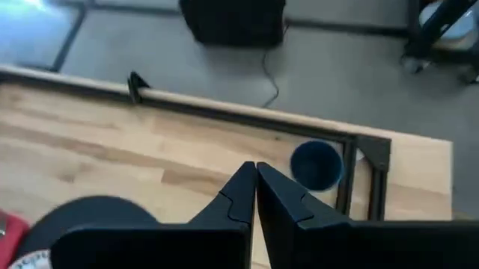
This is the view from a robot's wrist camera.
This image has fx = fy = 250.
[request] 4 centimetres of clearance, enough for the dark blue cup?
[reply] No.
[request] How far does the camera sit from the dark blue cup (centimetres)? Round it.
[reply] About 45 centimetres.
